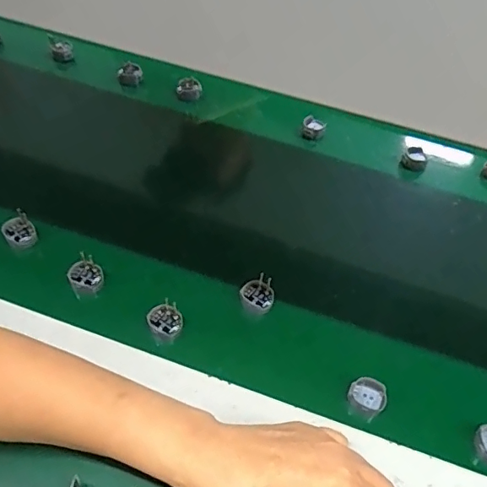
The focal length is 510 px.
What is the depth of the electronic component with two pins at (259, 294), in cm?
45.3
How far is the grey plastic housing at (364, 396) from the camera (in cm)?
41.1
